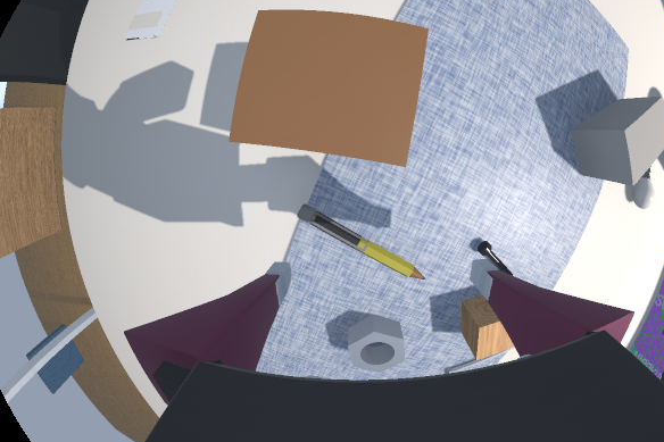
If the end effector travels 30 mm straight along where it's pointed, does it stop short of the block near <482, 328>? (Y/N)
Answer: N
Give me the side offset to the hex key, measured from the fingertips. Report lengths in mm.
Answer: right by 92 mm
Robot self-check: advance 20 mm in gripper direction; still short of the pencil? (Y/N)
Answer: Y
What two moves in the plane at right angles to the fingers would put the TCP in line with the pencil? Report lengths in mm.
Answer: left by 12 mm, then up by 1 mm
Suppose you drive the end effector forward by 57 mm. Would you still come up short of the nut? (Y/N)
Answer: N
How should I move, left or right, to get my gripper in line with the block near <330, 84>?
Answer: left
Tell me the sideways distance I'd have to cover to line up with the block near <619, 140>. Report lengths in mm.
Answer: right by 156 mm
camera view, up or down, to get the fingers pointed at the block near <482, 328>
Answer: down
